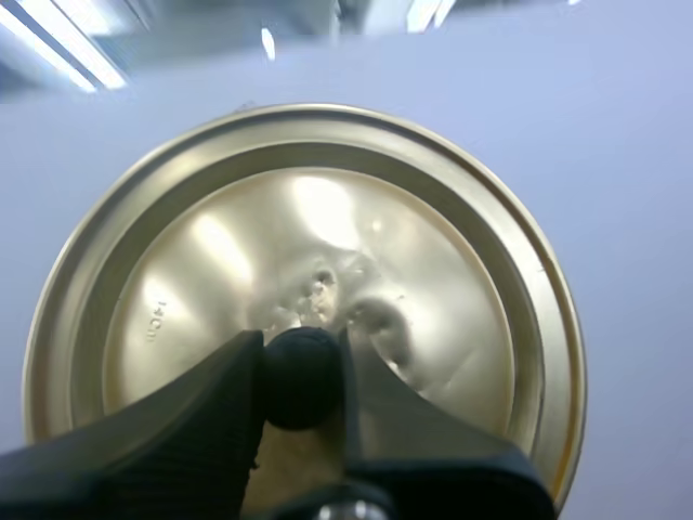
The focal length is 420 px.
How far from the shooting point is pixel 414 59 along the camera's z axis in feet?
0.999

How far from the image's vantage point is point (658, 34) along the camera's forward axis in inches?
12.81

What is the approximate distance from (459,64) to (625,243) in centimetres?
17.5

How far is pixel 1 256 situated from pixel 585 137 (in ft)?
1.320

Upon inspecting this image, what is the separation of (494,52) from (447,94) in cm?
4.9

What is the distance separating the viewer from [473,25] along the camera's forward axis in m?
0.307

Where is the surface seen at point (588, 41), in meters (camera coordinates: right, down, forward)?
(0.180, -0.167, 0.320)

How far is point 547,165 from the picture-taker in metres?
0.304

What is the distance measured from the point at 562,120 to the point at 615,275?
11.9cm

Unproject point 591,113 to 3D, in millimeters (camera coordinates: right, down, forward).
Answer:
(178, -109, 313)

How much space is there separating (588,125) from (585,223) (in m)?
0.077

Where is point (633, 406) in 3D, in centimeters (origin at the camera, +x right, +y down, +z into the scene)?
(18.7, 9.9, 27.8)

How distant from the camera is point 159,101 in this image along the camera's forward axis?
0.276 metres

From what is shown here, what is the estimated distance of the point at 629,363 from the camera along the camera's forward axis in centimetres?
28.2

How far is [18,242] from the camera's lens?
0.849 ft

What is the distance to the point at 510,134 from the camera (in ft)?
1.006

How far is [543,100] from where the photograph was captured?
1.026 ft
